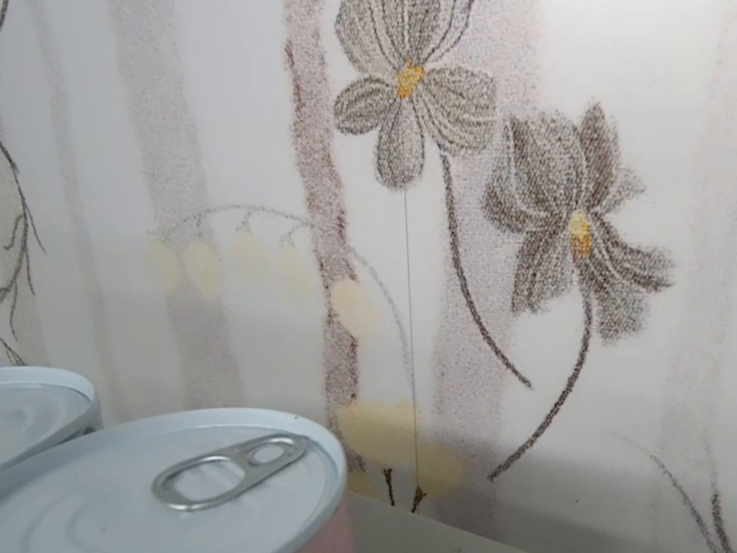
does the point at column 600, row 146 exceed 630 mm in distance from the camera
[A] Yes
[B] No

[B] No

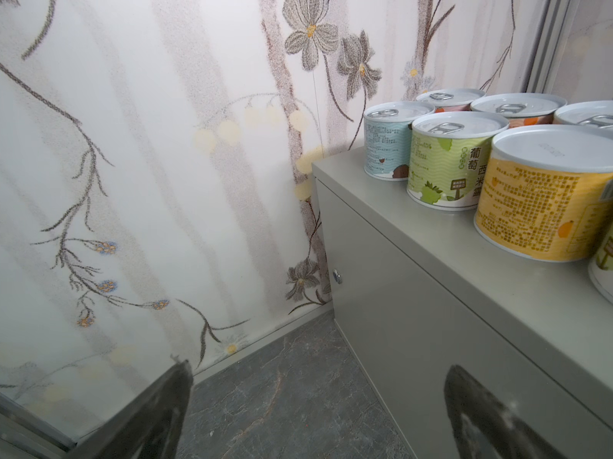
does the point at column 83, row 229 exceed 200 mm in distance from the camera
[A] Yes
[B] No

[A] Yes

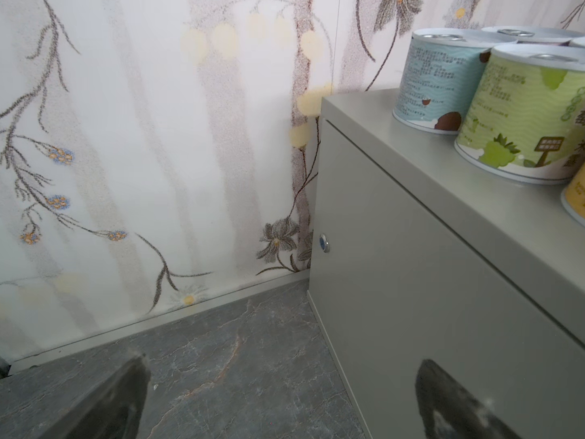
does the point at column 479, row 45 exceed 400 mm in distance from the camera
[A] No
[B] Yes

[A] No

